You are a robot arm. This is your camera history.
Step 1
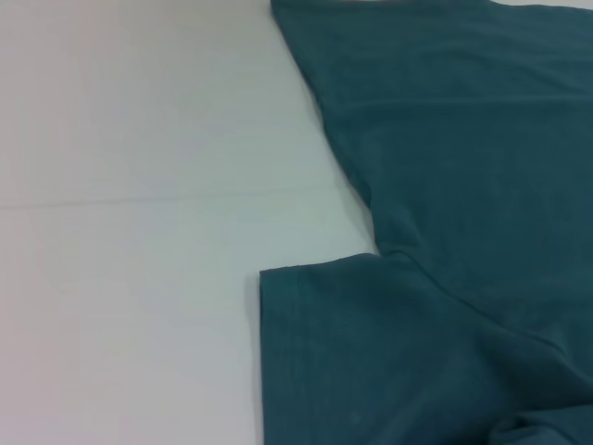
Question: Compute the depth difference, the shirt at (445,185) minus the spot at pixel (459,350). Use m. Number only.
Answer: 0.108

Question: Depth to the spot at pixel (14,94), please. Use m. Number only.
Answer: 0.428

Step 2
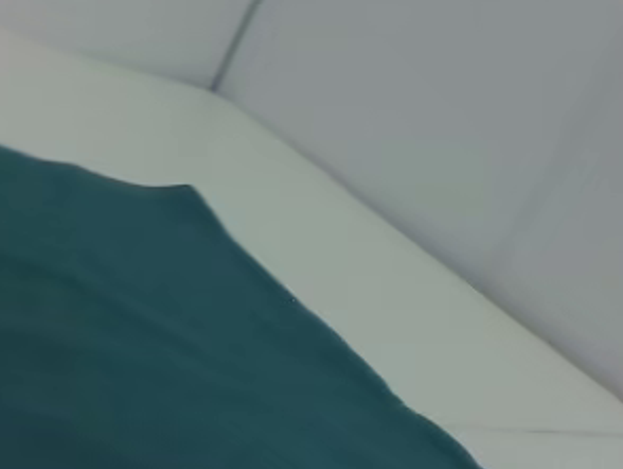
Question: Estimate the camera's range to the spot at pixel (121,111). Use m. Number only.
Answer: 1.062

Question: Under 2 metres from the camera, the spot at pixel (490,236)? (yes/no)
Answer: Yes

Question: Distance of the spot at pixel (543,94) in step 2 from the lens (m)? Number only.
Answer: 1.084

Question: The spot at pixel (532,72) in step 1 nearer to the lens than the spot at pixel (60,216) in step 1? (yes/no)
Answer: No

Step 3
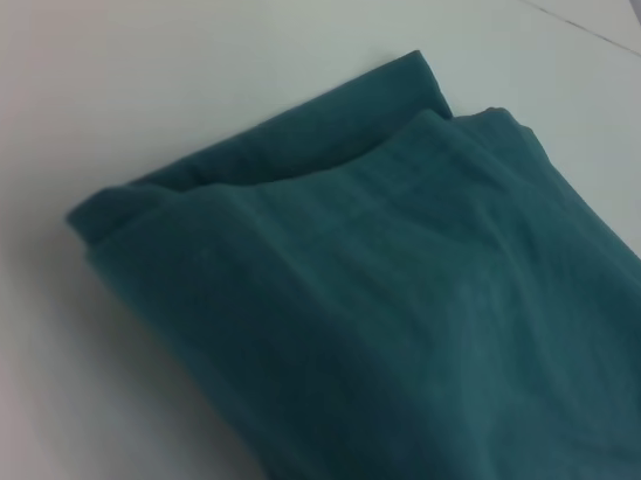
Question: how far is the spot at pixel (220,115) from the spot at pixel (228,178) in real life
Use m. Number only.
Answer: 0.026

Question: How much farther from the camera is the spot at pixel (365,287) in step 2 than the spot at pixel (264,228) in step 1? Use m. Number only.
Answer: 0.618

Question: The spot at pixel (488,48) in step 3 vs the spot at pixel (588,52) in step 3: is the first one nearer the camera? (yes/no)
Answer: Yes

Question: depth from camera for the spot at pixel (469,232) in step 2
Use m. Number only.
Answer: 1.120

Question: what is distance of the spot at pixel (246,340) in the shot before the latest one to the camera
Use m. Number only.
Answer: 0.734

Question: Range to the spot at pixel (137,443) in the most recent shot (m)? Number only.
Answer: 0.178

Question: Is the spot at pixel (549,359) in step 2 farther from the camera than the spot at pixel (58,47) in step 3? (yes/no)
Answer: Yes

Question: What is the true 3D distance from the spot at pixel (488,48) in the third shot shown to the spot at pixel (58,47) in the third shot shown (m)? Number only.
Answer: 0.274

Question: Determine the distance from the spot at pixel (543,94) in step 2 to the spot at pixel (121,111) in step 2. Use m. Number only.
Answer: 0.347

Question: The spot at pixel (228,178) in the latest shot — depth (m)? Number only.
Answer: 0.235

